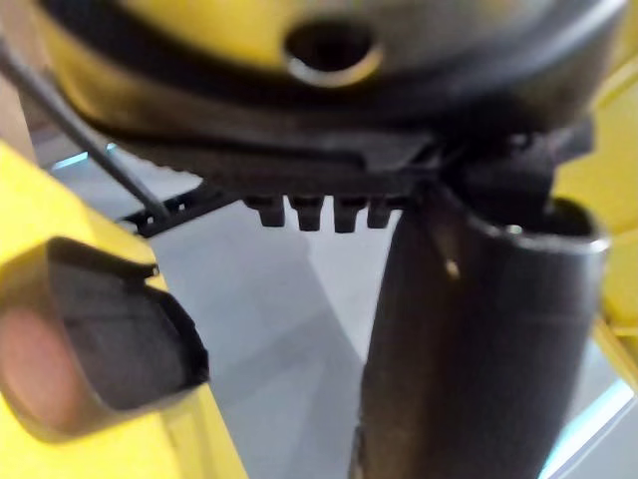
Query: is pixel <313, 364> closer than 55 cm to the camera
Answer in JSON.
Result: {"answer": false}
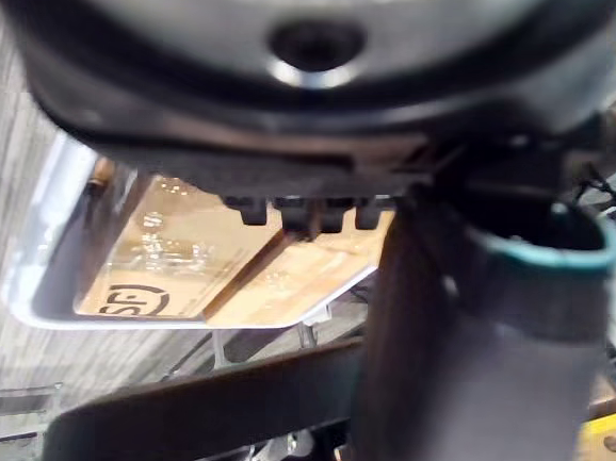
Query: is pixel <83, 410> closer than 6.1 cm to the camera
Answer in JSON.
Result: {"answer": false}
